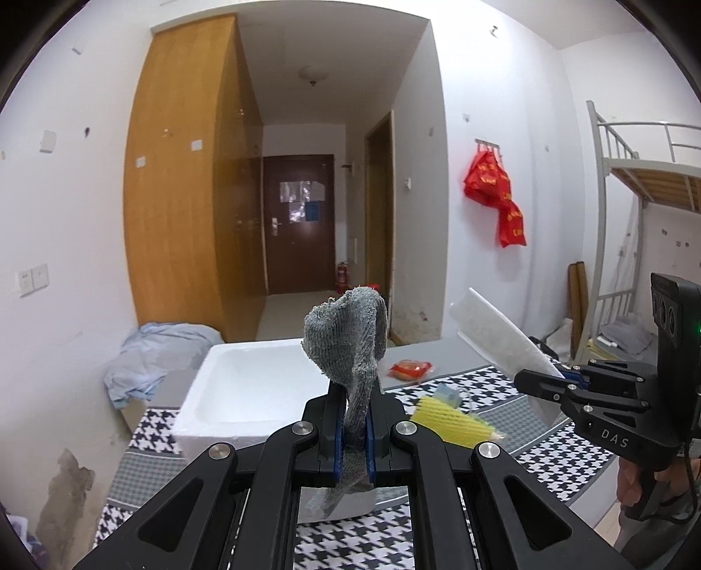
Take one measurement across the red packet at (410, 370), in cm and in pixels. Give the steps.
Physical span ≈ 7.9 cm
Endpoints: (389, 369), (428, 372)
Span in the image = sqrt((428 - 389)^2 + (372 - 369)^2) = 39 px
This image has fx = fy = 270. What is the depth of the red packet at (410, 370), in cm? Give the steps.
Depth = focal length * physical span / span in the image = 270 * 7.9 / 39 = 54.7 cm
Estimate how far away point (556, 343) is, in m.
1.689
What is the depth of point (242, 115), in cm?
171.1
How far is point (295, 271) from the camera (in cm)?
392.1
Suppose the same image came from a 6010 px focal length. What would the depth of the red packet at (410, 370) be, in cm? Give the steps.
Depth = focal length * physical span / span in the image = 6010 * 7.9 / 39 = 1217.4 cm
